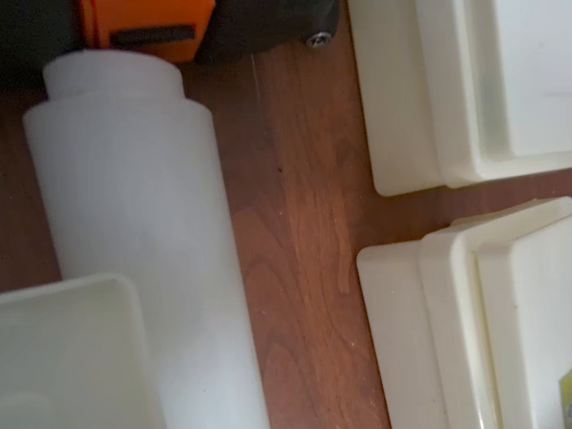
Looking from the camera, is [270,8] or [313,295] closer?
[270,8]

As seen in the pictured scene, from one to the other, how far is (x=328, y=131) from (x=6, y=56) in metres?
0.126

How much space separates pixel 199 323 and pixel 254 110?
10.2 centimetres

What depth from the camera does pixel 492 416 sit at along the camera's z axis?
0.462 feet

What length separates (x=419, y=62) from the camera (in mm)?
168

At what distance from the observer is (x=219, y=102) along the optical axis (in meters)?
0.191

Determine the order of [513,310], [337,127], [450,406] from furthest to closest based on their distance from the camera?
[337,127] > [450,406] > [513,310]

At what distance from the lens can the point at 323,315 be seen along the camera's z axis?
0.653 ft

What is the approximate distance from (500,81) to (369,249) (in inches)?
3.64

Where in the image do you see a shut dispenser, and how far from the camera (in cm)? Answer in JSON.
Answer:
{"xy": [464, 405], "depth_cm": 14.6}

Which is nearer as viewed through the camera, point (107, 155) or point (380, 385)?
point (107, 155)

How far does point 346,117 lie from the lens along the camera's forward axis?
215mm

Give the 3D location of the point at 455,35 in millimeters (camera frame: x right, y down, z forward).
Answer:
(65, -63, 151)

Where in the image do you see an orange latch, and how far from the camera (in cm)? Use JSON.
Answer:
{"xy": [146, 1], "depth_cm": 12.2}

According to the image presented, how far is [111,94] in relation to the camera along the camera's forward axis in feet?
0.433

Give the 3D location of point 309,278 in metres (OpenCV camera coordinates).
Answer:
(0.013, 0.031, 0.199)

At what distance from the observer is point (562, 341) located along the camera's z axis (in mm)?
140

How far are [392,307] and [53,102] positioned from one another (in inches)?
5.65

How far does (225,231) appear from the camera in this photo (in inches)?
5.77
